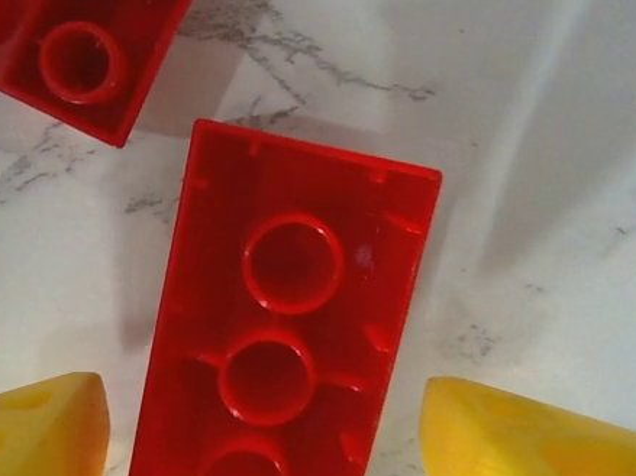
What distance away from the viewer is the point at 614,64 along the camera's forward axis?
0.098 meters

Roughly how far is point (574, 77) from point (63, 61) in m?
0.080

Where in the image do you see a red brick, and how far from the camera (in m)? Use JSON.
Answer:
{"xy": [283, 360], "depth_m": 0.075}

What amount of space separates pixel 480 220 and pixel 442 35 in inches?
1.23

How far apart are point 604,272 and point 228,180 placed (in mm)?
71

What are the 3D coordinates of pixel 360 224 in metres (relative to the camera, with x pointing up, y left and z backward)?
(0.002, -0.005, -0.075)

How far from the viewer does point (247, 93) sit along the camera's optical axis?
89 mm

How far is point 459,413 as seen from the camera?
8.1cm

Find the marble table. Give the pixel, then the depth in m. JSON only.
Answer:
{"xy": [551, 100], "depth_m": 0.097}

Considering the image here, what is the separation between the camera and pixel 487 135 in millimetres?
96

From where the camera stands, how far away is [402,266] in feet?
0.245

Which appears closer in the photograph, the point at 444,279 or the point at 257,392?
the point at 257,392

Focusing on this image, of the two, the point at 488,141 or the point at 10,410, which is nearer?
the point at 10,410

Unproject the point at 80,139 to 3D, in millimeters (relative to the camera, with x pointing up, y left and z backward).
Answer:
(16, 38, -86)

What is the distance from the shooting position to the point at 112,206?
89 millimetres

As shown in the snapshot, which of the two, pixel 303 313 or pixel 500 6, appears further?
pixel 500 6

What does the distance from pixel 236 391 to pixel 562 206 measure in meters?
0.064

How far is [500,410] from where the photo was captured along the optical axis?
0.267ft

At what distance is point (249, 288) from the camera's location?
2.80 inches
